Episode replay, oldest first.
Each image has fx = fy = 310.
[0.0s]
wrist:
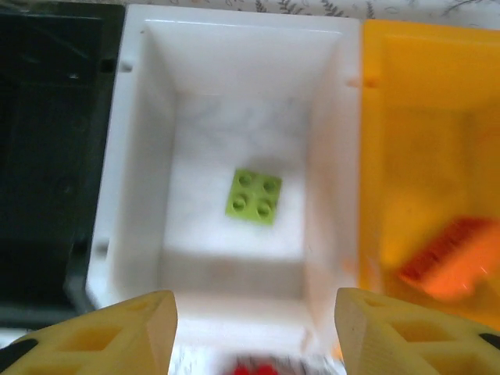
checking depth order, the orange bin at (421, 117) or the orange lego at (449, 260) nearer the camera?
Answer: orange lego
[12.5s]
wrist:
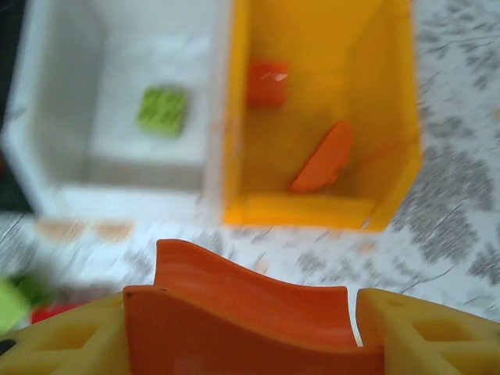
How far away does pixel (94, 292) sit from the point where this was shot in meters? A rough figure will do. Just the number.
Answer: 0.23
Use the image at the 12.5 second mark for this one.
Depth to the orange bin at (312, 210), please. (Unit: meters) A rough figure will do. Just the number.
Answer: 0.21
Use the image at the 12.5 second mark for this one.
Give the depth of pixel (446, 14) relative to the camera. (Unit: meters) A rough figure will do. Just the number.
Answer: 0.30
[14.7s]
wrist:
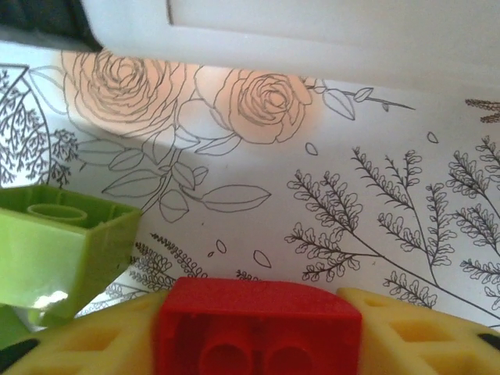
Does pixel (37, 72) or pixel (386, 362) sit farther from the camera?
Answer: pixel (37, 72)
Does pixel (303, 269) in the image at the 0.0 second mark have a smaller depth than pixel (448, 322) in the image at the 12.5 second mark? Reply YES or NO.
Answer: NO
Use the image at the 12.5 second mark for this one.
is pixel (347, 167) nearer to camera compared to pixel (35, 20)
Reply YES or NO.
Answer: NO
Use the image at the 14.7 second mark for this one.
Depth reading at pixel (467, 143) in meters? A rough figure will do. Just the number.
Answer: 0.09
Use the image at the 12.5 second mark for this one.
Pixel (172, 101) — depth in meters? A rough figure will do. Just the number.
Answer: 0.23
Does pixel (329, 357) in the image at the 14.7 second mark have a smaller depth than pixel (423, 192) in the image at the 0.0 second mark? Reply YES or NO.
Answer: YES
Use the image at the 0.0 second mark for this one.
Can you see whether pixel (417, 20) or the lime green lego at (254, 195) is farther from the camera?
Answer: pixel (417, 20)
